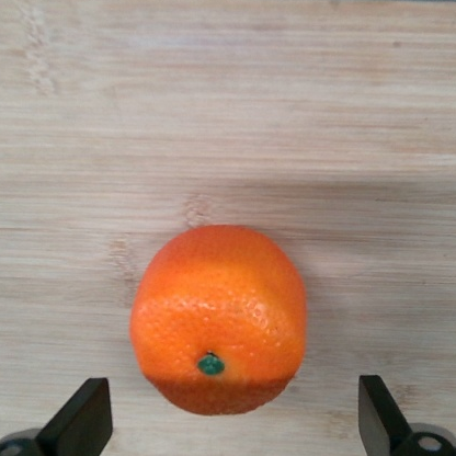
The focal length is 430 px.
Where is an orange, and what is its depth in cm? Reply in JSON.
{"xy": [218, 319], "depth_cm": 13.8}
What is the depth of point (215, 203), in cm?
17.9
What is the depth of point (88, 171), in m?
0.176
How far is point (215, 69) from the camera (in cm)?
16.0
